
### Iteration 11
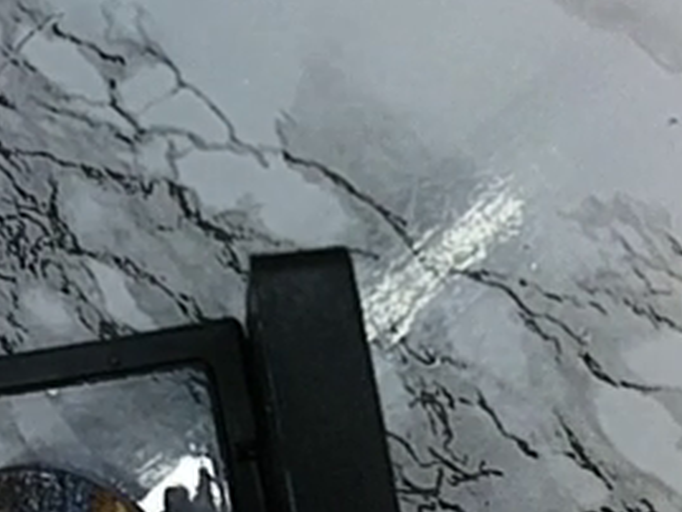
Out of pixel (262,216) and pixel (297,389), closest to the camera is pixel (297,389).
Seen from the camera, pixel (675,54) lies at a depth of 17.4 centimetres.
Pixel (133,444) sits 15.0 centimetres from the camera.
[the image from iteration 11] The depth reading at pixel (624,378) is 16.1 centimetres.
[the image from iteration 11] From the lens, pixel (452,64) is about 16.8 centimetres away.

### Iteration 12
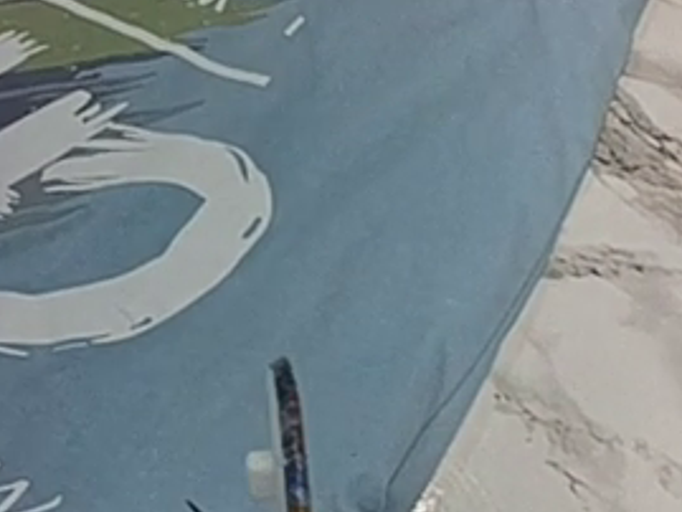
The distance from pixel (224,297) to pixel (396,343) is 4.8 centimetres.

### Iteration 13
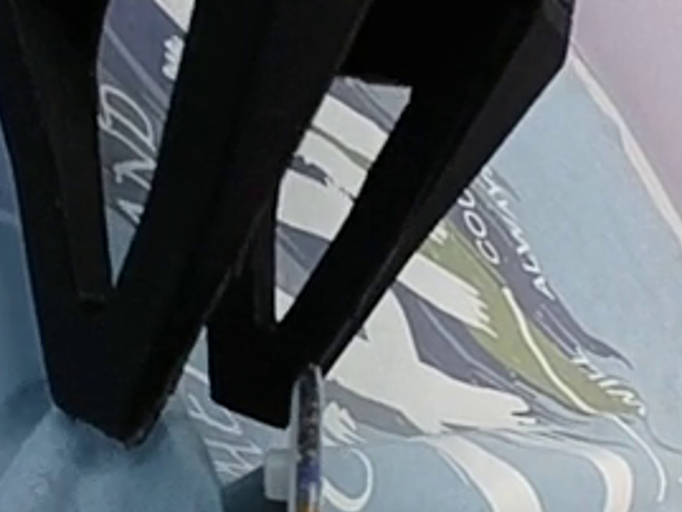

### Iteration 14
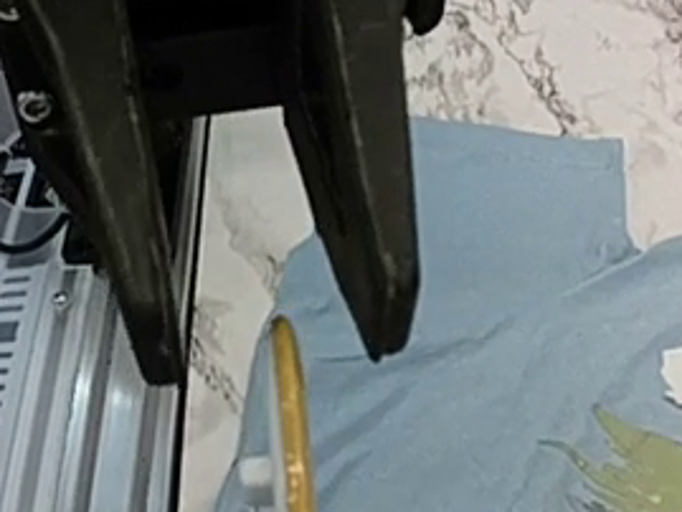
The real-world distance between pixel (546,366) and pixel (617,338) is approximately 4.1 centimetres.
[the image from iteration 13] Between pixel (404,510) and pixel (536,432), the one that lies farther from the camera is pixel (536,432).
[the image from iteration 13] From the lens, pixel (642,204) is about 53.1 centimetres away.
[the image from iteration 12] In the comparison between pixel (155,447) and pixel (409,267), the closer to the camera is pixel (155,447).
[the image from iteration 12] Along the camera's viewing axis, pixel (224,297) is 23.6 centimetres out.
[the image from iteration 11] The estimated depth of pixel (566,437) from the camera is 15.9 centimetres.
